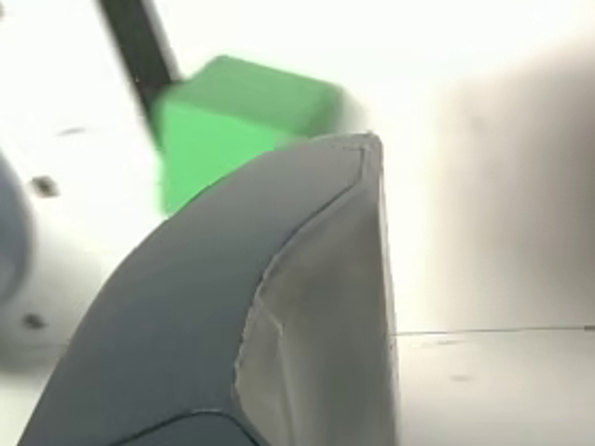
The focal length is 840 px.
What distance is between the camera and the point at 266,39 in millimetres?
260

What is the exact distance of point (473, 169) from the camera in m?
0.258

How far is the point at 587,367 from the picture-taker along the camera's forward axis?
0.920 ft

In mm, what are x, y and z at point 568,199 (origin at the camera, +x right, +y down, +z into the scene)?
(83, -7, 252)

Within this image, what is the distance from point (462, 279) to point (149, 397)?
0.696 ft

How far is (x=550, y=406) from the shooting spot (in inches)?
11.57

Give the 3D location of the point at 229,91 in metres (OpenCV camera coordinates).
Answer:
(-0.019, -0.038, 0.245)

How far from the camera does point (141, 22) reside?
0.272m

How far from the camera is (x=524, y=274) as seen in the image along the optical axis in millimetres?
271

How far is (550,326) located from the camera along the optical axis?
27.8 cm

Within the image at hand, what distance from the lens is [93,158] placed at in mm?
306

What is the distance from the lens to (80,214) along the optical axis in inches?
12.68

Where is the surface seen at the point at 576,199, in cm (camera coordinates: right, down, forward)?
(8.6, -0.7, 25.1)
